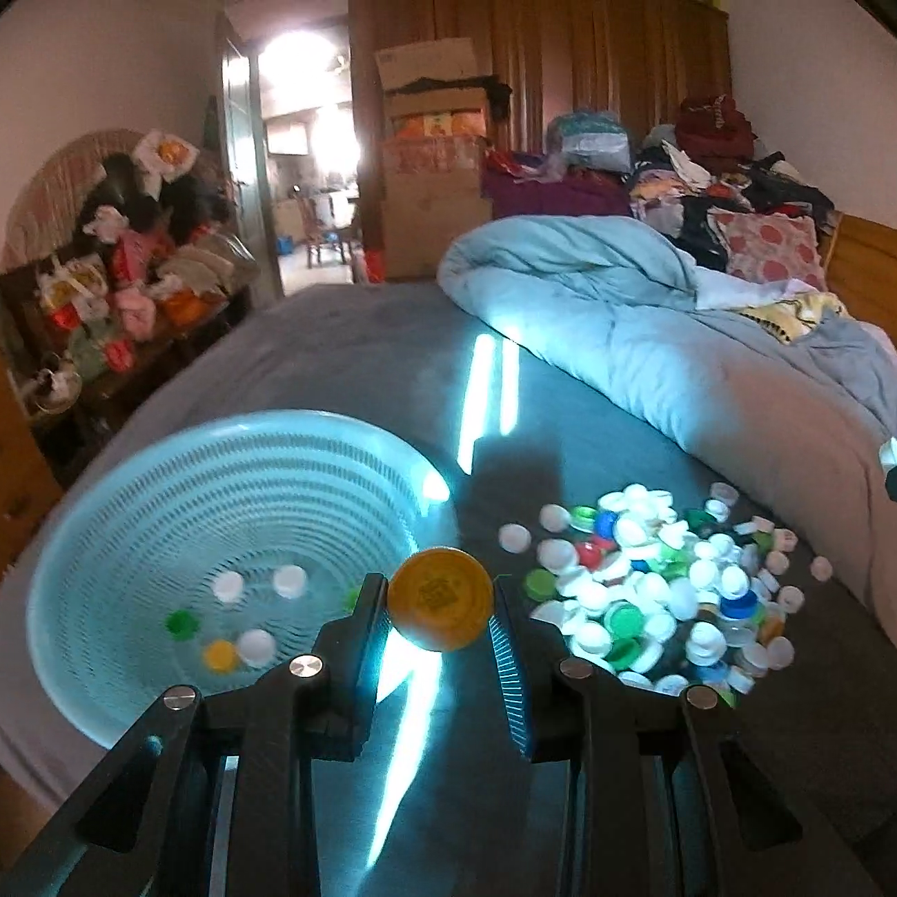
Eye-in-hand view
Question: How far should the round yellow plastic bottle cap at x=440, y=599 move left/right, up/down and forward/back, in the camera's frame, to reach where the pale blue perforated plastic basket at x=181, y=477 is?
Answer: 25.9cm left, then 3.2cm up, then 26.5cm forward

Question: In the robot's view, is the round yellow plastic bottle cap at x=440, y=599 narrower than 1.4cm?
Answer: No

